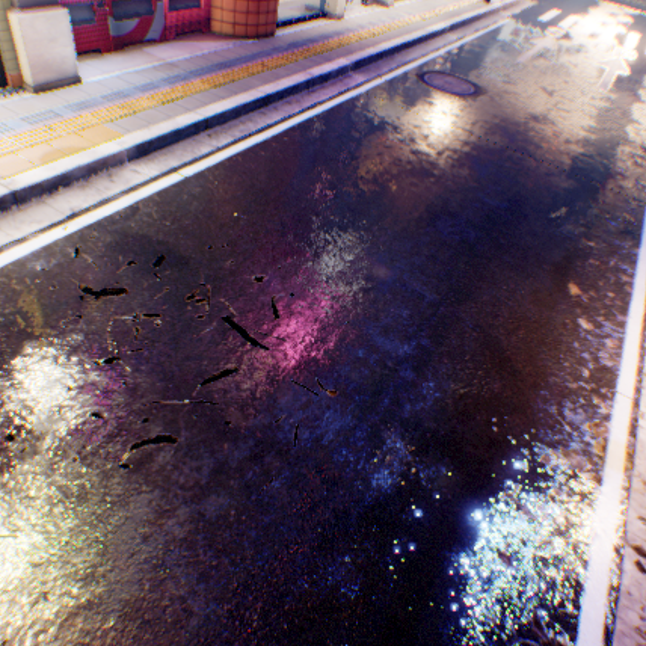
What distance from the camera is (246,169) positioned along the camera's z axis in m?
6.09

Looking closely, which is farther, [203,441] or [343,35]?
[343,35]

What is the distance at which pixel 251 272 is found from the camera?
4.67 metres

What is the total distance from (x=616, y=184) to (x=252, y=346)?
6.96 m

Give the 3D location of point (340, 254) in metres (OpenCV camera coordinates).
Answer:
(0.18, -0.72, 5.14)

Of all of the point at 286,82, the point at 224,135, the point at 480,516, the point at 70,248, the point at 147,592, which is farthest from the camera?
the point at 286,82

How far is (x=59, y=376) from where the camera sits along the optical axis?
11.3ft

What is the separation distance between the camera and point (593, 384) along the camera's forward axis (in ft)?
14.4

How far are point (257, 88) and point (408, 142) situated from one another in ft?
8.11

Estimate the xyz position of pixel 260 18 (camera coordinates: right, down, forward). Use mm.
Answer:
(-1155, -5577, 9013)

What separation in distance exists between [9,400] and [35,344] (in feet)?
1.70

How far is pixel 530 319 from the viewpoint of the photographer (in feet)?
16.1

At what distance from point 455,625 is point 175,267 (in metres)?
3.58

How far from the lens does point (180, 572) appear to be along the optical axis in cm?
268

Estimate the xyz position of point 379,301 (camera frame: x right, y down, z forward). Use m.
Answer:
(0.55, -0.21, 4.70)

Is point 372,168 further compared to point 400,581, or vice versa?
point 372,168

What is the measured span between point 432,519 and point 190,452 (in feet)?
5.48

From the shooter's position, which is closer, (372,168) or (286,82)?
(372,168)

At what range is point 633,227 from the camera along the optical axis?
6850mm

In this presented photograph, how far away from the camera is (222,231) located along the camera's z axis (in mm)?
5063

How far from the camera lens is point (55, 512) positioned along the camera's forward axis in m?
2.79

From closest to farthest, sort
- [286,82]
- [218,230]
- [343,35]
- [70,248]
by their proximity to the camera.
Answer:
1. [70,248]
2. [218,230]
3. [286,82]
4. [343,35]

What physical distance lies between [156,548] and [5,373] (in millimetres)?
1724
